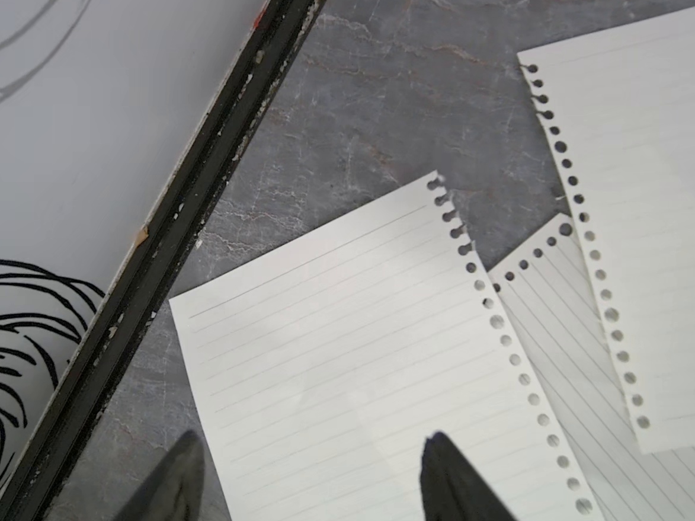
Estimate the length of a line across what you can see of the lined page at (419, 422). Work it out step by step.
Physical size: about 17.8 cm
Endpoints: (231, 514), (531, 368)
Apparent size = sqrt((531 - 231)^2 + (514 - 368)^2) = 334 px
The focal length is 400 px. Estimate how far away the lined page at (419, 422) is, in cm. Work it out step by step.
Depth = focal length * physical size / apparent size = 400 * 17.8 / 334 = 21.3 cm
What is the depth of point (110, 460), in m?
0.24
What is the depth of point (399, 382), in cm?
21.5
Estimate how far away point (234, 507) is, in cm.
22.1
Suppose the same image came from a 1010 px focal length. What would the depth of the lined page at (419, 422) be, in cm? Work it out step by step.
Depth = focal length * physical size / apparent size = 1010 * 17.8 / 334 = 53.8 cm
